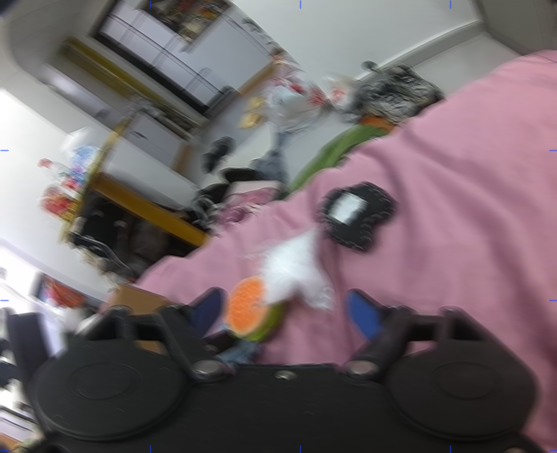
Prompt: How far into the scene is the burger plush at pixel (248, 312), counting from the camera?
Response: Measured from the camera, the burger plush at pixel (248, 312) is 20.7 centimeters away.

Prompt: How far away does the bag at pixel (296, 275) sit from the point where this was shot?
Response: In this image, the depth of the bag at pixel (296, 275) is roughly 17.7 centimeters.

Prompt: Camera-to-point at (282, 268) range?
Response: Looking through the camera, the point at (282, 268) is about 18.8 centimeters away.

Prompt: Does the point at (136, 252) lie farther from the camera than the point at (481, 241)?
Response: yes

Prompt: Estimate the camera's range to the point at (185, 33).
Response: The point at (185, 33) lies at roughly 158.3 centimeters from the camera.

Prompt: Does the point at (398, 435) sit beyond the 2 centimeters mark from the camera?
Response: yes

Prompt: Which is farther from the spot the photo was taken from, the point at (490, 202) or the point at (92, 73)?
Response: Looking at the point at (490, 202) and the point at (92, 73), the one further back is the point at (92, 73).

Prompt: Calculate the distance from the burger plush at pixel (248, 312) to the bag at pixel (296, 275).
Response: The vector from the burger plush at pixel (248, 312) to the bag at pixel (296, 275) has a length of 6.1 centimeters.

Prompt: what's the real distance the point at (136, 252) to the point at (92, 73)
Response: Going straight from the point at (136, 252) to the point at (92, 73) covers 245.3 centimeters.

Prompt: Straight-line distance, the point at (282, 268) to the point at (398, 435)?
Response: Straight-line distance, the point at (282, 268) to the point at (398, 435): 15.6 centimeters.

